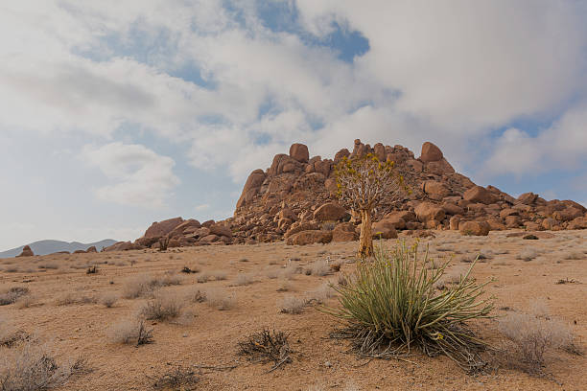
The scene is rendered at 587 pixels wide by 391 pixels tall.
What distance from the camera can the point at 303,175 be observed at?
200 feet

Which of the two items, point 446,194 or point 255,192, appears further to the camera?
point 255,192

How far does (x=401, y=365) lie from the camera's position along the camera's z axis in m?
3.32

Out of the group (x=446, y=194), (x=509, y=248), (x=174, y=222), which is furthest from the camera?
(x=174, y=222)

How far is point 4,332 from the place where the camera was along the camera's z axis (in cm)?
435

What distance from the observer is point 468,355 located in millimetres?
3418

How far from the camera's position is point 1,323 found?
4.62 meters

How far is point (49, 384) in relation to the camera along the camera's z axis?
10.0 feet

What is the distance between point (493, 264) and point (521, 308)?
6188 millimetres

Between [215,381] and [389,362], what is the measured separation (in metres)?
1.92

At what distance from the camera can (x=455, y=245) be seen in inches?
642

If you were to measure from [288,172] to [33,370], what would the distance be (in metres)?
61.0

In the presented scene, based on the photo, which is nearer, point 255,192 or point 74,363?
point 74,363

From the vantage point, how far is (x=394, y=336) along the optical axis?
3773 mm

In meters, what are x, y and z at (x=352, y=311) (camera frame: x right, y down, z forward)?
(0.82, 1.62, 4.20)

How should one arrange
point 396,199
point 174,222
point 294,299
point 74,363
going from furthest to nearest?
point 174,222 > point 396,199 > point 294,299 > point 74,363

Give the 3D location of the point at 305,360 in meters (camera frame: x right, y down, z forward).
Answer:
(0.14, 1.95, 3.57)

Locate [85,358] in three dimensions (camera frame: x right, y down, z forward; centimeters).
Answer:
(-259, 204, 377)

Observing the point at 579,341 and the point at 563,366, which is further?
the point at 579,341

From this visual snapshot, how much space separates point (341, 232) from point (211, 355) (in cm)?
2032

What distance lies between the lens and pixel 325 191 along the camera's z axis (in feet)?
180

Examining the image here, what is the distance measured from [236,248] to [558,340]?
24.5 meters

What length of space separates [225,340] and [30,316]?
13.5 ft
